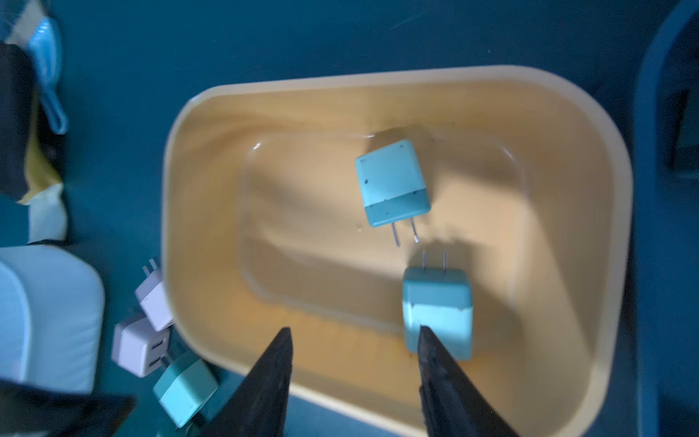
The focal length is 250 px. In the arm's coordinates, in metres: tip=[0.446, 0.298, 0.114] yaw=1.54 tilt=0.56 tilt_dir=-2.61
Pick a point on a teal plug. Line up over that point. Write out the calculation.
Teal plug: pixel (438, 299)
Going straight down, the gripper lands at: (395, 283)
Offset right in the picture ≈ 0.029 m
Offset up in the picture ≈ 0.000 m
Picture right, in the arm's axes = (cos(yaw), sin(yaw)) = (cos(1.54), sin(1.54)) = (0.031, 1.000)
Picture up, in the arm's axes = (-sin(yaw), cos(yaw)) = (-1.000, 0.031)
Move = offset right × picture right + offset up × picture up = 0.029 × (0.031, 1.000) + 0.000 × (-1.000, 0.031) = (0.001, 0.029) m
Target = tip + move = (0.446, 0.298) + (0.001, 0.029) = (0.447, 0.327) m
Distance to move = √(0.001² + 0.029²) = 0.029 m
Lined up to begin with (within 0.02 m)? 0.029 ≥ 0.02, so no
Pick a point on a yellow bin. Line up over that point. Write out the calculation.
Yellow bin: pixel (275, 254)
Going straight down, the gripper lands at: (395, 283)
Offset right in the picture ≈ -0.104 m
Offset up in the picture ≈ 0.014 m
Picture right, in the arm's axes = (cos(yaw), sin(yaw)) = (cos(1.54), sin(1.54)) = (0.031, 1.000)
Picture up, in the arm's axes = (-sin(yaw), cos(yaw)) = (-1.000, 0.031)
Move = offset right × picture right + offset up × picture up = -0.104 × (0.031, 1.000) + 0.014 × (-1.000, 0.031) = (-0.017, -0.104) m
Target = tip + move = (0.446, 0.298) + (-0.017, -0.104) = (0.429, 0.194) m
Distance to move = √((-0.017)² + (-0.104)²) = 0.105 m
Lined up to begin with (within 0.02 m)? 0.105 ≥ 0.02, so no
